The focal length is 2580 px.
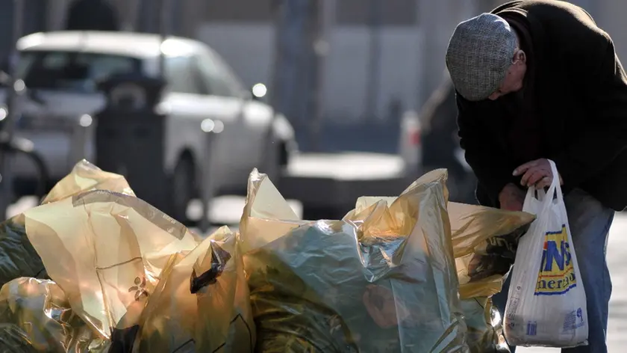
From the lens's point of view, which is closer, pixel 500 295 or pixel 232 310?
pixel 232 310

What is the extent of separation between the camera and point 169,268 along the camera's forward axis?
293 inches

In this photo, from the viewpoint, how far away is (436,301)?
6.97 metres

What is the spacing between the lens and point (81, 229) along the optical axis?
764 cm

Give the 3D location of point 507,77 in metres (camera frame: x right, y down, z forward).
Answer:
(0.55, -0.28, 7.32)

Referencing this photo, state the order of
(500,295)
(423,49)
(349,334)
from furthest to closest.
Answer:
(423,49), (500,295), (349,334)

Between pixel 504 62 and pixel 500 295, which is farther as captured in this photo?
pixel 500 295

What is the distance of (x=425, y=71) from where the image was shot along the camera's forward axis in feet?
205

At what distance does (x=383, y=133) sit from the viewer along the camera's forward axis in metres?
63.1

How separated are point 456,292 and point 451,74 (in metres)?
0.65

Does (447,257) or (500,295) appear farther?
(500,295)

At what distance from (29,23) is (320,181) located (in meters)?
23.9

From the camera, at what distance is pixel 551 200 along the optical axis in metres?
7.51

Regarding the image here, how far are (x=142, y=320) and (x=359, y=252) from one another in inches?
24.6

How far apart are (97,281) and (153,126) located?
12.5m

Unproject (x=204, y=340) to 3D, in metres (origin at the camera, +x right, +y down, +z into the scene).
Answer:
(-0.30, 0.45, 7.02)

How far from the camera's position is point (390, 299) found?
6887 millimetres

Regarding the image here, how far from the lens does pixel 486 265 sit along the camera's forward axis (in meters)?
7.67

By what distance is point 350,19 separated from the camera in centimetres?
6919

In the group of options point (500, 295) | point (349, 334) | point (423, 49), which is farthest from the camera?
point (423, 49)

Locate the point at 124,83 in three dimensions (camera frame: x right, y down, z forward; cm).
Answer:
(-143, -70, 1950)

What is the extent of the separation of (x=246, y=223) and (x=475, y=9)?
159 feet

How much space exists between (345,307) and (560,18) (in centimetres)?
122
